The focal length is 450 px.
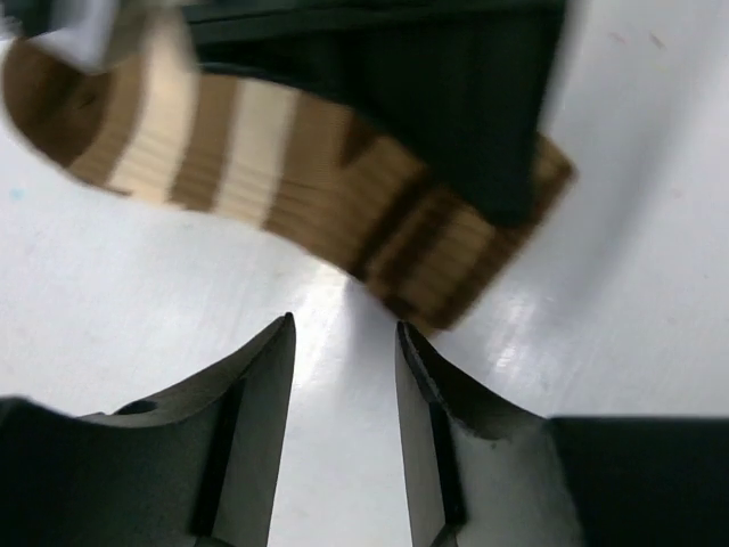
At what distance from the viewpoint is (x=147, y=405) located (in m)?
0.08

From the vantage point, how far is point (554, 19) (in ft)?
0.36

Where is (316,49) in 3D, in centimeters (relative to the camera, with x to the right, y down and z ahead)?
(-1.3, -6.1, 11.9)

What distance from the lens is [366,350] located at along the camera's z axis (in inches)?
7.97

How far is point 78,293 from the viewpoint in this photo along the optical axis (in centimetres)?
22.0

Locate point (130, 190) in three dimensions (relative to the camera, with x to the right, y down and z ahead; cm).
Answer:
(-10.3, -3.8, 19.6)

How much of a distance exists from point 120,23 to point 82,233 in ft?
0.37

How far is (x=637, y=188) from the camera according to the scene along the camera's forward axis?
0.18m

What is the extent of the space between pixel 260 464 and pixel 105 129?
165 mm

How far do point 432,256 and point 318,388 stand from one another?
0.284 ft

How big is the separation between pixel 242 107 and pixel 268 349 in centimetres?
12.8

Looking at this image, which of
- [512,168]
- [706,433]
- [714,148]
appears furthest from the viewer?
[714,148]

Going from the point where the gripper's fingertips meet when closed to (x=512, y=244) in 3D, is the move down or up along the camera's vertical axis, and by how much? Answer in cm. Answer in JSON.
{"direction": "up", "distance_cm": 3.0}

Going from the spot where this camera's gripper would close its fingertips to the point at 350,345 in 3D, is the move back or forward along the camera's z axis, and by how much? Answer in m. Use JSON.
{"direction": "forward", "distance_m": 0.054}

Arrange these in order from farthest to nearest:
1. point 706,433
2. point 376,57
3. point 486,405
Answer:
point 376,57, point 486,405, point 706,433

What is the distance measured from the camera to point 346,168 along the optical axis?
0.18m

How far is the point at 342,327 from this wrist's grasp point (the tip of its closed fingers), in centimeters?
5.4

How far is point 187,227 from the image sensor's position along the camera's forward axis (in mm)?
208

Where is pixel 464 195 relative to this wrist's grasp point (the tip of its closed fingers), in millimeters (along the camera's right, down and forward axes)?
(42, -46, 7)

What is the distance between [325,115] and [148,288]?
118mm

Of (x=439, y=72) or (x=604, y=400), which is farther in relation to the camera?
(x=604, y=400)

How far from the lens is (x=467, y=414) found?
0.245 ft

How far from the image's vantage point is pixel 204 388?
0.285ft

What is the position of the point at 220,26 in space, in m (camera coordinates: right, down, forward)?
(-0.036, -0.063, 0.112)

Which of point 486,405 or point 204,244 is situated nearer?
point 486,405

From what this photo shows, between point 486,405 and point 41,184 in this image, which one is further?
point 41,184

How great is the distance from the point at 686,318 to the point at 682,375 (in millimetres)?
24
